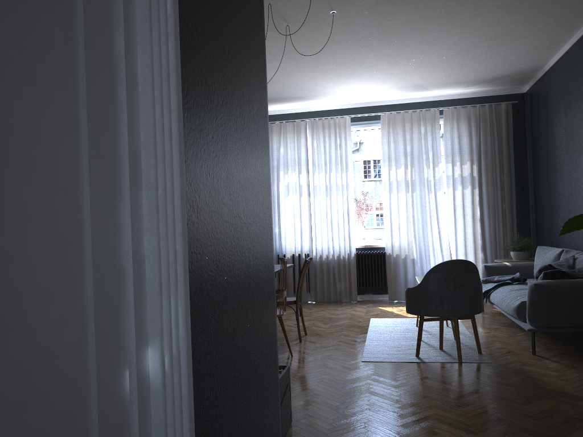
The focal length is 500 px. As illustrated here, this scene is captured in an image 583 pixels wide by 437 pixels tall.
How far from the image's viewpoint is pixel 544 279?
4.21 m

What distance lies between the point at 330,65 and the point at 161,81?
510 cm

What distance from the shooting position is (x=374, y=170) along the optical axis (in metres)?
7.87

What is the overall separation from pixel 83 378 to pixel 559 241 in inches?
247

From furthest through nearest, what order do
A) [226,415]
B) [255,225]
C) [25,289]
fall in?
[255,225]
[226,415]
[25,289]

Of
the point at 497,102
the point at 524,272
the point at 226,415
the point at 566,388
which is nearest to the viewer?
the point at 226,415

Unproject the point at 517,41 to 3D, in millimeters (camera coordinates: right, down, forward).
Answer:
(2397, -1963, 5360)

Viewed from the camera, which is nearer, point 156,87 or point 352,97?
point 156,87

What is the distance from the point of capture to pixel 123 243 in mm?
1026

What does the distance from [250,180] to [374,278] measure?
596 cm

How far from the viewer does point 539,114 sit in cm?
663

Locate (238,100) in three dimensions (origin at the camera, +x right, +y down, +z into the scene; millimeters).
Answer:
(-188, -450, 1806)

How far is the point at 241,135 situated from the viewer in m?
1.82

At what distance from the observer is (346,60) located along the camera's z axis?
5732 mm

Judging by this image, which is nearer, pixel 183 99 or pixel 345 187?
pixel 183 99

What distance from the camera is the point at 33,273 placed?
0.78 meters

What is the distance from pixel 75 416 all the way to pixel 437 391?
113 inches

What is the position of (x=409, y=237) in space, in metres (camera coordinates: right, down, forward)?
(1.71, 0.16, 7.34)

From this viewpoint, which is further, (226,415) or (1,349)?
(226,415)

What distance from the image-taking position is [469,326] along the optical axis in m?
5.33

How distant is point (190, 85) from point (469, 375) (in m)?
3.08

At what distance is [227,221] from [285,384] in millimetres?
1403

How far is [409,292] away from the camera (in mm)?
4172
